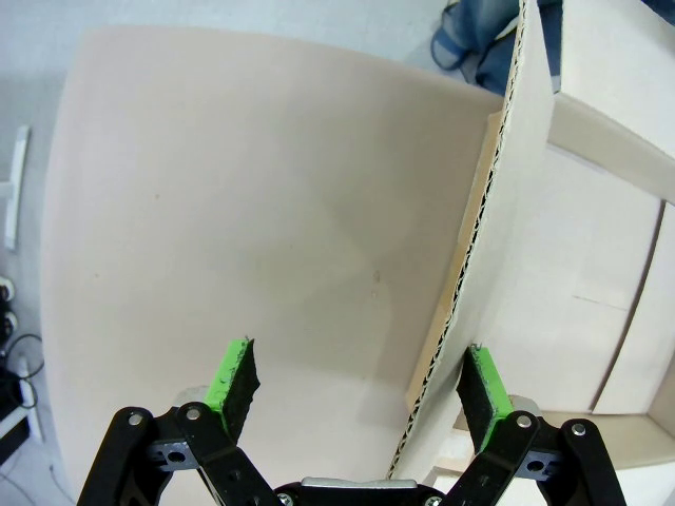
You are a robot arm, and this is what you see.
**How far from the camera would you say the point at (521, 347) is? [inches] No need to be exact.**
Maybe 12 inches.

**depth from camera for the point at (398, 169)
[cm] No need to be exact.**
Depth: 29 centimetres.

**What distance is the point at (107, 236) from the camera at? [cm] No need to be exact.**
About 30 centimetres.

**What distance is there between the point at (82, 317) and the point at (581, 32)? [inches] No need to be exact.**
~18 inches

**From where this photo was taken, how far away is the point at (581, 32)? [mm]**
About 170 millimetres.

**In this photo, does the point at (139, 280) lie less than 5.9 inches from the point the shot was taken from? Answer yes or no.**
No.

